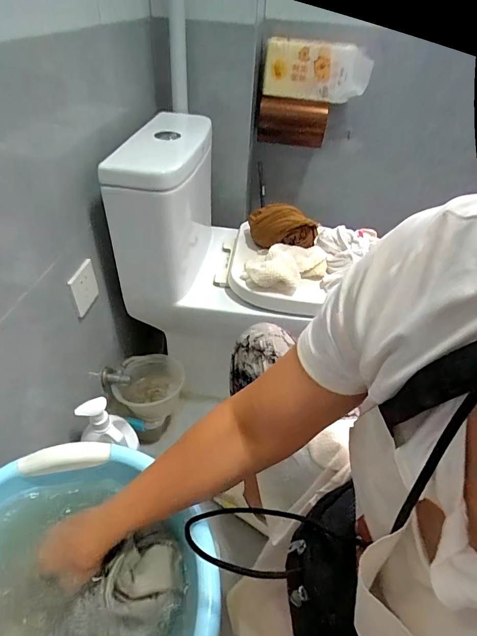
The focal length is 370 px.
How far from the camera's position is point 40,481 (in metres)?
0.498

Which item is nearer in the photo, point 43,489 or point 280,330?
point 43,489

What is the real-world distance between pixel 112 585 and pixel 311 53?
1268mm

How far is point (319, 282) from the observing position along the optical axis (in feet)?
2.813

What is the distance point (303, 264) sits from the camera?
84.4cm

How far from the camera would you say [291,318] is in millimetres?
839

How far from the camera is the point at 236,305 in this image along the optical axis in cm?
84.8

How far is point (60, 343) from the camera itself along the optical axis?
2.439 ft

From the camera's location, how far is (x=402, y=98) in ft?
3.971

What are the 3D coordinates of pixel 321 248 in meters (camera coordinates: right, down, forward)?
(0.195, -0.163, 0.875)

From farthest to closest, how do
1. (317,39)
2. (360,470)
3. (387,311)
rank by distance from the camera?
(317,39) → (360,470) → (387,311)

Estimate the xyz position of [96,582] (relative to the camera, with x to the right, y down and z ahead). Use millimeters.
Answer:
(-160, 299, 420)

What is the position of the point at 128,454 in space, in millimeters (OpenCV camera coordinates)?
(-150, 186, 506)

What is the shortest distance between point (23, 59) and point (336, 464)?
0.845m

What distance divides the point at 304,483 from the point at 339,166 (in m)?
1.148

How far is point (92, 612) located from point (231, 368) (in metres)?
0.391

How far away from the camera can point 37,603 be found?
0.413 metres

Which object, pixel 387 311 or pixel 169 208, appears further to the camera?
pixel 169 208

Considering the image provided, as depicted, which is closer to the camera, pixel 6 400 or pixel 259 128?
pixel 6 400

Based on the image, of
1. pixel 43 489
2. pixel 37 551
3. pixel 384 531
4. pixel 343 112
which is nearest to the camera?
pixel 384 531

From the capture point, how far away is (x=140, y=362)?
0.973 metres

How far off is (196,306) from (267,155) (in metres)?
0.640

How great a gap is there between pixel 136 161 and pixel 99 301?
0.306m
